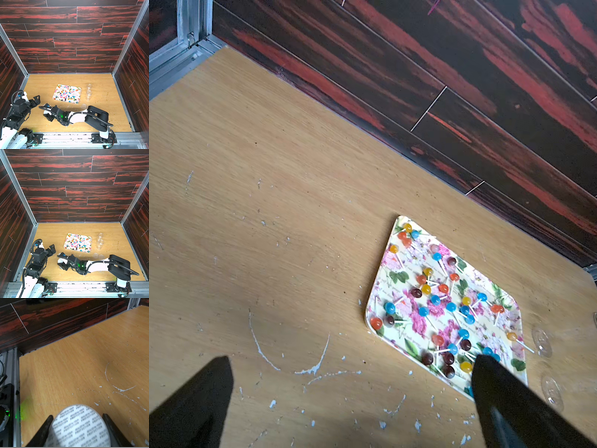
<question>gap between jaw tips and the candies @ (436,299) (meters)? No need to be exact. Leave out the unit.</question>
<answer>0.33</answer>
